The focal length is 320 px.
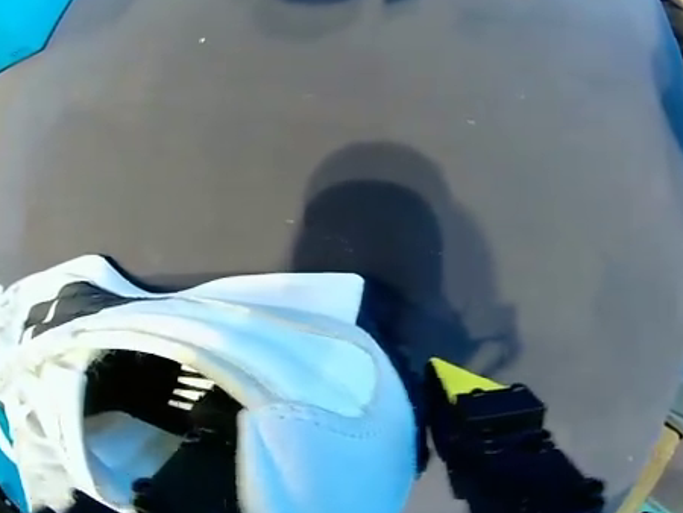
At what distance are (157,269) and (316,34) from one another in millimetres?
157

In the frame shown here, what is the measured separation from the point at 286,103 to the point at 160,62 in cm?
10.1

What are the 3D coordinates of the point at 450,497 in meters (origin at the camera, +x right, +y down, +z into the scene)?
(0.062, 0.149, 0.148)

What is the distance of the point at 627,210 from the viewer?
0.14 meters

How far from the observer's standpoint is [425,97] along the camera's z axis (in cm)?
14.5

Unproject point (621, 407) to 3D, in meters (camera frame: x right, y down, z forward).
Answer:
(0.189, 0.110, 0.139)

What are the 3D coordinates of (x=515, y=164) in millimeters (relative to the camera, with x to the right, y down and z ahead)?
(89, -47, 143)

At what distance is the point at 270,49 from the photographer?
15.0cm

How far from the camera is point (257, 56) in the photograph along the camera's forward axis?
0.15m

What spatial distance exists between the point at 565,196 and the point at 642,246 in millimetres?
76

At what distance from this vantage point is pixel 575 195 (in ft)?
0.46

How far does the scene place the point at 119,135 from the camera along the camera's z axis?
157 millimetres

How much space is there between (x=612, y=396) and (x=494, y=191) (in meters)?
0.16

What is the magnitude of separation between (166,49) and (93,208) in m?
0.11

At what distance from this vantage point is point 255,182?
15.1 cm

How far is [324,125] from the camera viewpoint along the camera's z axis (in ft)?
0.49

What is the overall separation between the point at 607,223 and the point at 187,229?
0.774ft

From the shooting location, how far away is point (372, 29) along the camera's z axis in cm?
14.6
